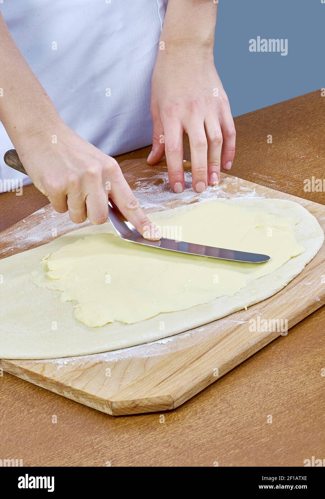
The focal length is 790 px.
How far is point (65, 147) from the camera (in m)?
0.93
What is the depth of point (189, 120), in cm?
110.5
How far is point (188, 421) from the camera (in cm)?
79.2
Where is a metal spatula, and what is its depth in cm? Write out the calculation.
Location: (161, 243)
Edge pixels: (6, 163), (265, 261)
Span in pixels = sqrt((265 - 6)**2 + (261 - 163)**2) = 277 px
Real span ~ 34.0 cm
Distance from the camera = focal length * real span / span in pixels = 790 * 34.0 / 277 = 97.0 cm
